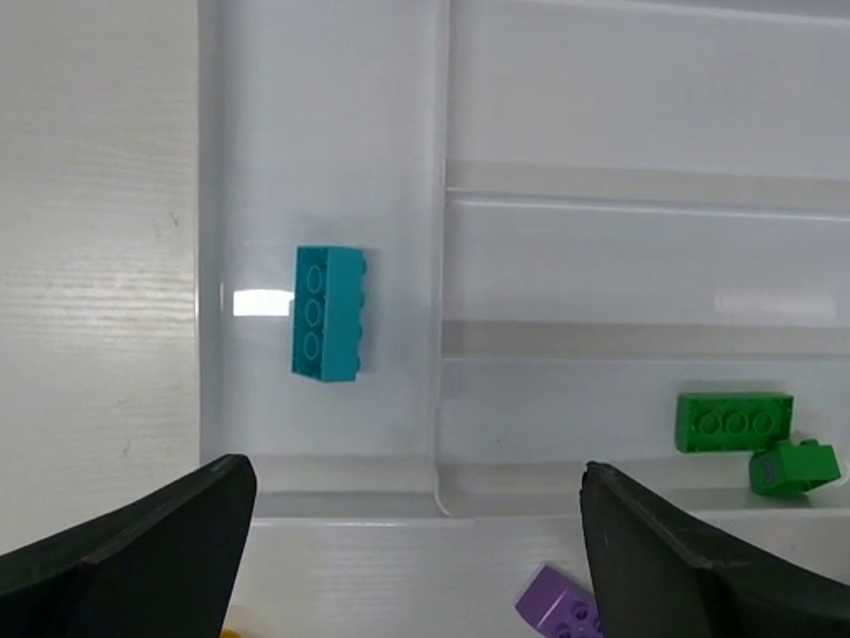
width (the green brick located at (717,420)) (cm): 3.4
the green brick located at (717,420) distance from viewpoint (cm): 35.5
depth reading for the white tray (cm): 33.9
